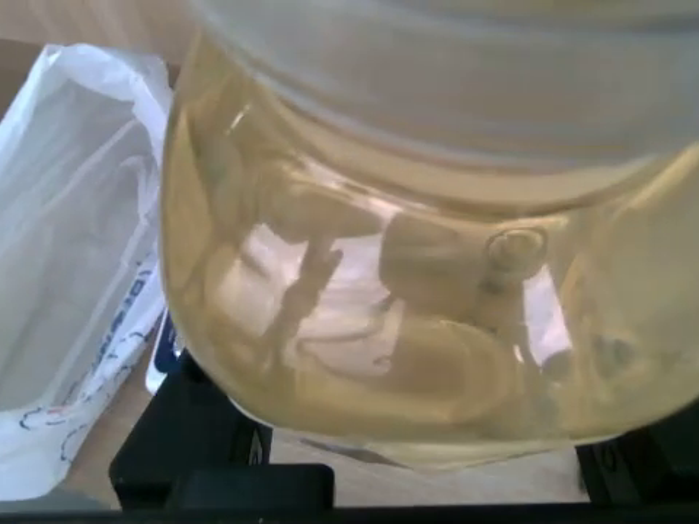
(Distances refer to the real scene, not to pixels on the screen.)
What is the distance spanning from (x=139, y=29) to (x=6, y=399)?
0.456 m

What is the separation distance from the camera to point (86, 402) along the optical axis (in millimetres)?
354

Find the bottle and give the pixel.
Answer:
(484, 262)

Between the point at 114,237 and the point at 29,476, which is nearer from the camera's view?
the point at 29,476

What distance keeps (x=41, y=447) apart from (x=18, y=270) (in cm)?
16.3

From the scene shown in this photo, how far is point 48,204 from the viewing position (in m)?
0.445

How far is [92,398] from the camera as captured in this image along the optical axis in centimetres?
36.1

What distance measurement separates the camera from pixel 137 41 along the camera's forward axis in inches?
24.60

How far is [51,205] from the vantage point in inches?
17.74

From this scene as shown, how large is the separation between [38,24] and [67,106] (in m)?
0.361

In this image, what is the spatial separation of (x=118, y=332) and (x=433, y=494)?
0.896 ft

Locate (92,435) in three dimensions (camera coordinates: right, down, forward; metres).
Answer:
(-0.207, 0.141, 0.392)

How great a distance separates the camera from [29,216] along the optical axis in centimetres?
42.8

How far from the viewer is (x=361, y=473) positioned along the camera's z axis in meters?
0.357

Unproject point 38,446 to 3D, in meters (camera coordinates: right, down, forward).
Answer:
(-0.226, 0.134, 0.354)

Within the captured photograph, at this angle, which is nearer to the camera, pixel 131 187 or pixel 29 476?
pixel 29 476

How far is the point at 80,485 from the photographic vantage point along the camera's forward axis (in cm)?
37.4

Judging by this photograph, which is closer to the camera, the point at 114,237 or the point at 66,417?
the point at 66,417
